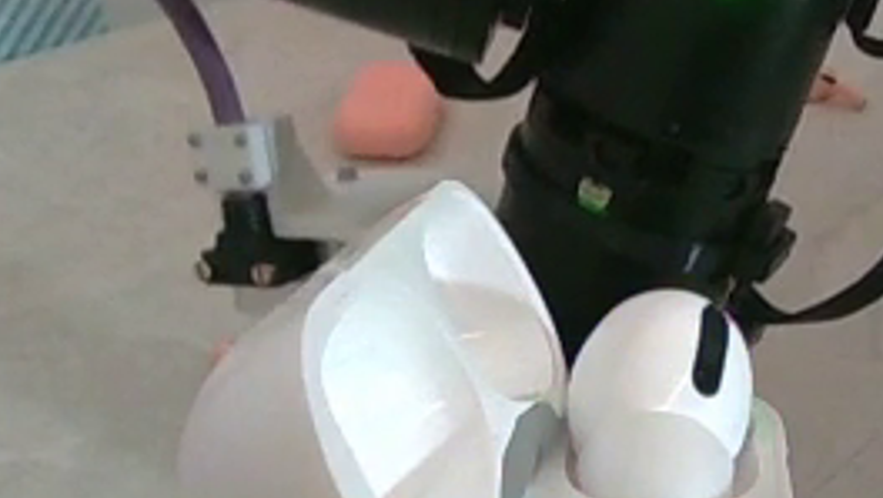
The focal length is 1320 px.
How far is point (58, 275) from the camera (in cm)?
51.5
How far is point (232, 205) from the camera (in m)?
0.31
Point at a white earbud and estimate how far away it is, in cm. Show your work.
Pixel: (660, 386)
Edges: (570, 399), (750, 399)
Apparent span = 750 - 570 = 180 px
Real span ≈ 1.4 cm
Distance = focal length × real span / apparent span = 1320 × 1.4 / 180 = 10.3 cm
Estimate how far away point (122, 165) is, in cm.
57.7
